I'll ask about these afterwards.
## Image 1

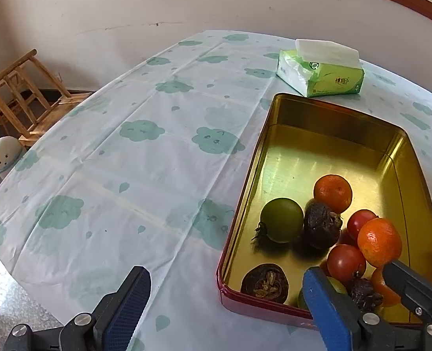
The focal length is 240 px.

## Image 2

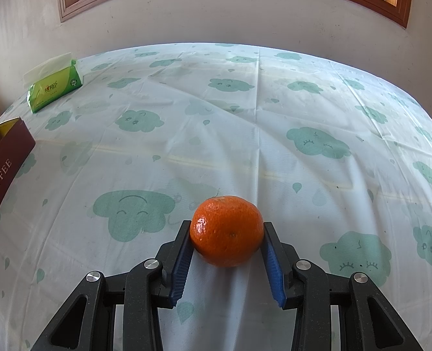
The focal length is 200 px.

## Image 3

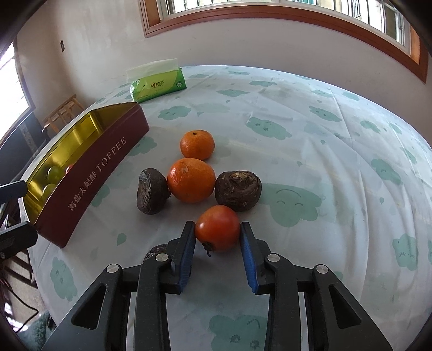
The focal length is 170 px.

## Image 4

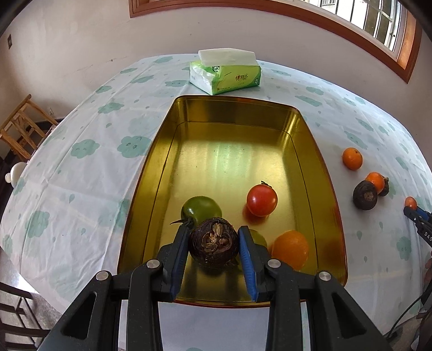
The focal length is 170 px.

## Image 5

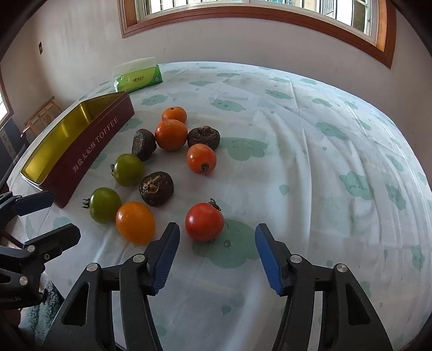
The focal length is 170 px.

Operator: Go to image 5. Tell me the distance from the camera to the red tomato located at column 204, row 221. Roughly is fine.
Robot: 12 cm
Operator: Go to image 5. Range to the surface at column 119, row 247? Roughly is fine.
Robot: 13 cm
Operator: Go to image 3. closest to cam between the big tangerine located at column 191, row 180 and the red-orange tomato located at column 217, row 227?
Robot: The red-orange tomato
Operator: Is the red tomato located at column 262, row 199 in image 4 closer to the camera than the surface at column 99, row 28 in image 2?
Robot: Yes
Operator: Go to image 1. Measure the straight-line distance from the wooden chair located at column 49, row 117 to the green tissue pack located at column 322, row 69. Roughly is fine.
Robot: 125 cm
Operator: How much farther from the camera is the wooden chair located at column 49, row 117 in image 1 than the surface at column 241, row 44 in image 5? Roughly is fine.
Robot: 45 cm
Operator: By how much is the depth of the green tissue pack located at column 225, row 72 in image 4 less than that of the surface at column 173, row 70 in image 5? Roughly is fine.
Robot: 18 cm
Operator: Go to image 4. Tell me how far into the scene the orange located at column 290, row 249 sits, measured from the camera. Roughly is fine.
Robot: 13 cm
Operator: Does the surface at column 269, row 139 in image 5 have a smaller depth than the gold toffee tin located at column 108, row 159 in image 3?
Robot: No
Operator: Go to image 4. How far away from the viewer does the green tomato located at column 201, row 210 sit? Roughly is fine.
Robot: 14 cm
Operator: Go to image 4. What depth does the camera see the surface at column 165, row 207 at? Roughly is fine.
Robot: 18 cm
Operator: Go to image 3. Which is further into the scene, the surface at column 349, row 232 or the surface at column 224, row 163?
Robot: The surface at column 224, row 163
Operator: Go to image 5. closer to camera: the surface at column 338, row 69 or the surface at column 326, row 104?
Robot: The surface at column 326, row 104
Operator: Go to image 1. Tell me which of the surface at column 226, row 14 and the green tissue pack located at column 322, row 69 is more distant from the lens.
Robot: The surface at column 226, row 14
